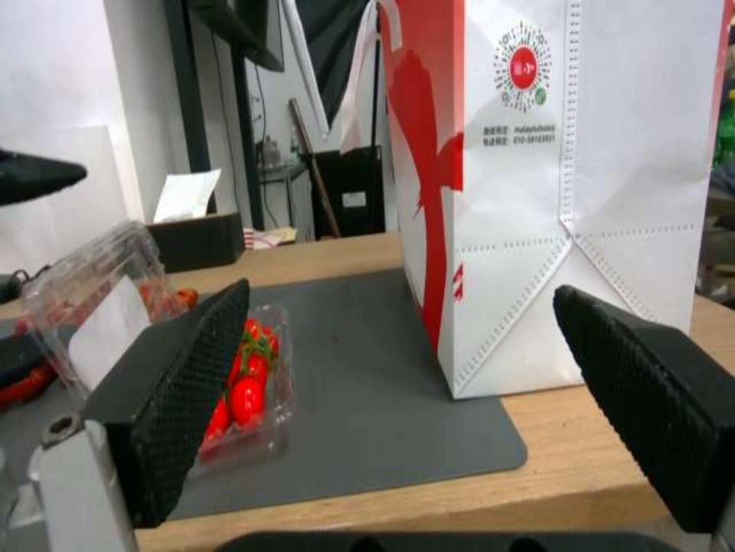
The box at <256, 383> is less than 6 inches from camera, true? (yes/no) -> no
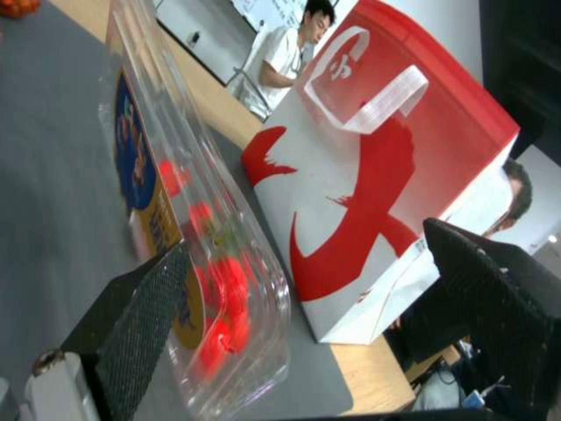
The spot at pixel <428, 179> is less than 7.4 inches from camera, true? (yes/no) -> no
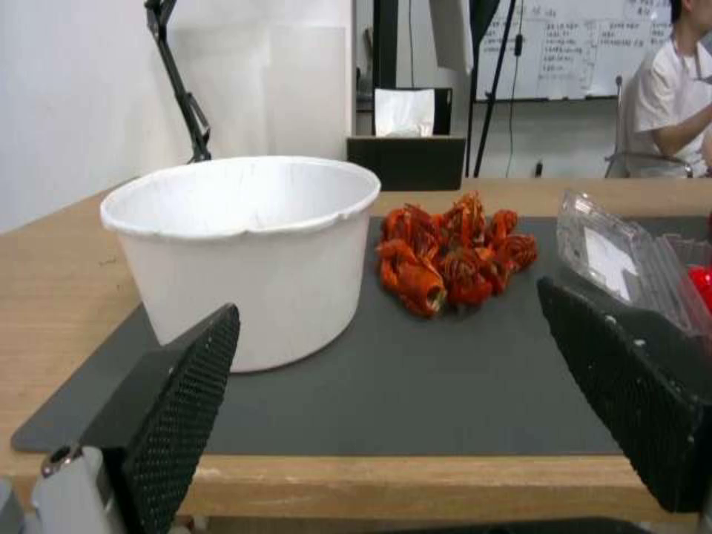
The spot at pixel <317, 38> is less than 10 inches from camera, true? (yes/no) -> no
